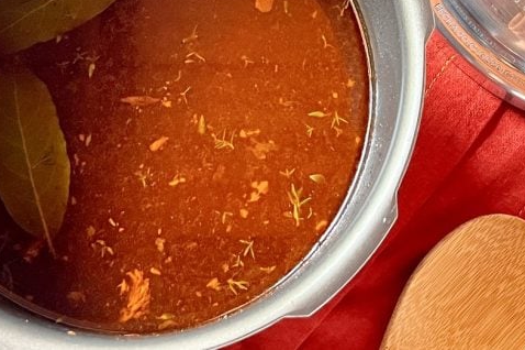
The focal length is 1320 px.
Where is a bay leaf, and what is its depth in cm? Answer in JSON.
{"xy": [25, 150], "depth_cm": 51.4}
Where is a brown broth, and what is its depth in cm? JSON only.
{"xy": [190, 81], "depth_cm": 51.7}
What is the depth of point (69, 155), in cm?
51.5
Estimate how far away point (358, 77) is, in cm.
52.3
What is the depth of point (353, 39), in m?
0.53
